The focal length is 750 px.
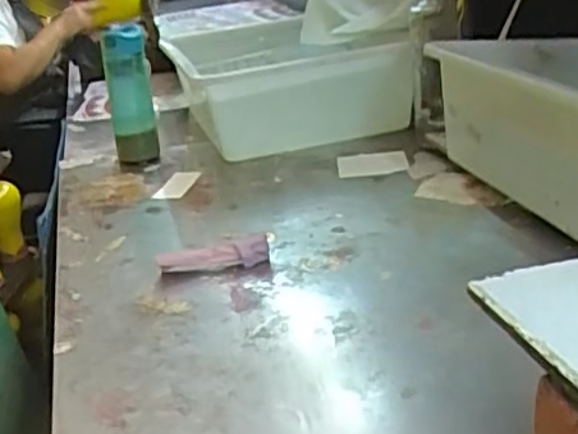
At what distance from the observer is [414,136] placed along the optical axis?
106.3cm

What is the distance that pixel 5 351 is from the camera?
2.916 ft

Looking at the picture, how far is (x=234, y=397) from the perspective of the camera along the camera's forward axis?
600mm

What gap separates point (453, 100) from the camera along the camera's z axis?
85.0 centimetres

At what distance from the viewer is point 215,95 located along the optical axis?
0.954 m

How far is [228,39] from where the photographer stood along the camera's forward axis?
1066 millimetres

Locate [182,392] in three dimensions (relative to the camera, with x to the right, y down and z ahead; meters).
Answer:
(-0.088, 0.144, 0.608)

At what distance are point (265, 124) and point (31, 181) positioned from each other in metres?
0.631

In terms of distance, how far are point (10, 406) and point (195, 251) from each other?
0.293 meters

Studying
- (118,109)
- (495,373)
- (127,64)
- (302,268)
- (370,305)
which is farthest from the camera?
(118,109)

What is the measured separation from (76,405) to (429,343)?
0.298 metres

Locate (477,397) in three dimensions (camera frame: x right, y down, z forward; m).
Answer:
(0.142, 0.136, 0.573)

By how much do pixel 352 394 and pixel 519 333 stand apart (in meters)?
0.190

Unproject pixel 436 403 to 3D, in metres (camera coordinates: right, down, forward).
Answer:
(0.112, 0.142, 0.576)

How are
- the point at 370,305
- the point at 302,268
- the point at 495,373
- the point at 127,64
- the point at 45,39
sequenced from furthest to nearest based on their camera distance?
the point at 45,39 > the point at 127,64 > the point at 302,268 > the point at 370,305 > the point at 495,373

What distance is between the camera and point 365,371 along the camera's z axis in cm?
61.6

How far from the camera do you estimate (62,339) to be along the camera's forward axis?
697mm

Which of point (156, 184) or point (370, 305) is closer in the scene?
point (370, 305)

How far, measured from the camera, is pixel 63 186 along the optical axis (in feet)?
3.310

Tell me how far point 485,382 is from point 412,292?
144mm

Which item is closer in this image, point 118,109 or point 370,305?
point 370,305

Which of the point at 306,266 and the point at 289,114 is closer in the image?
the point at 306,266

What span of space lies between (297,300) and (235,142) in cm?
40.2
